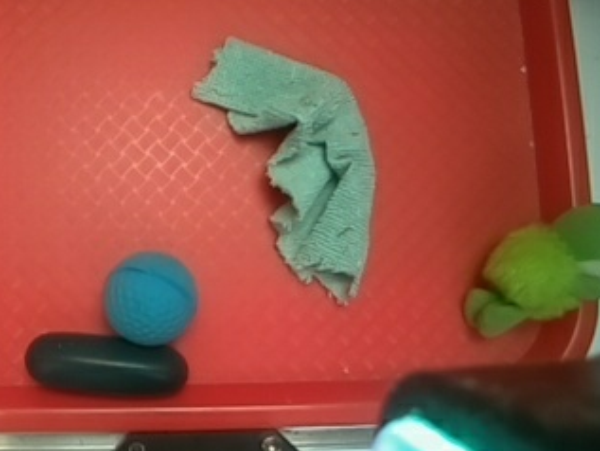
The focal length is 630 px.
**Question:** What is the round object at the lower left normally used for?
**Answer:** Playing with

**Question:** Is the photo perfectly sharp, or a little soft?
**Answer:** The photo is a little soft, with fine details slightly blurred.

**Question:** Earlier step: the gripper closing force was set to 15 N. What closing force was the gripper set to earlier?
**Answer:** The gripper closing force was set to 15 N.

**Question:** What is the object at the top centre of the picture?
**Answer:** A crumpled cloth

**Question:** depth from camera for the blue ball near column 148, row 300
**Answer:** 0.257 metres

